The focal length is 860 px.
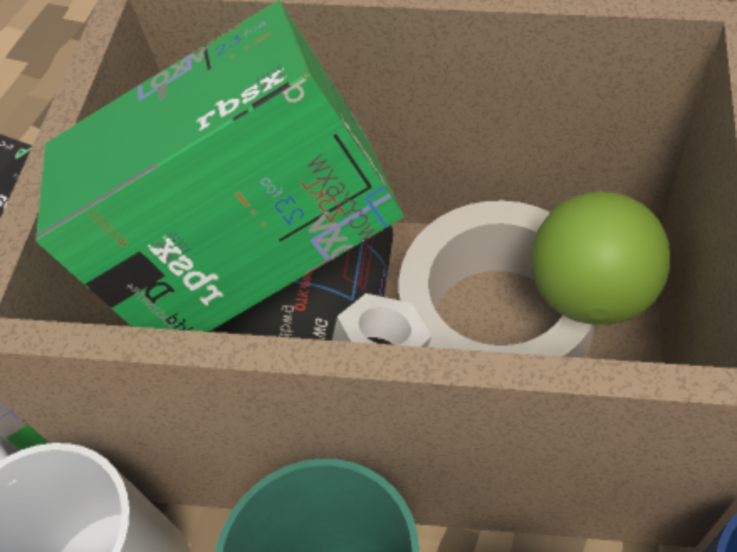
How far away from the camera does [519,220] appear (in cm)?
47.0

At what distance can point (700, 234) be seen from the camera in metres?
0.390

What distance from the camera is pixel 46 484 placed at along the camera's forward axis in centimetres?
40.4

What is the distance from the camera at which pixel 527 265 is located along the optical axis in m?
0.496

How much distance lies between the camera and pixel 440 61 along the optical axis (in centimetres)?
41.9

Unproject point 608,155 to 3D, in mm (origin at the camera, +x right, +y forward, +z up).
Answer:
(130, 456, 65)

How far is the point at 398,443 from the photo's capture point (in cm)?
34.5

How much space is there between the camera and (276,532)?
1.243ft

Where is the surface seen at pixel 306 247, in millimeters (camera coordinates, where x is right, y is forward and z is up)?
(-24, 345, 11)

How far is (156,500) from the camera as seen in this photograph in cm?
45.7

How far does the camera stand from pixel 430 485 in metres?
0.384
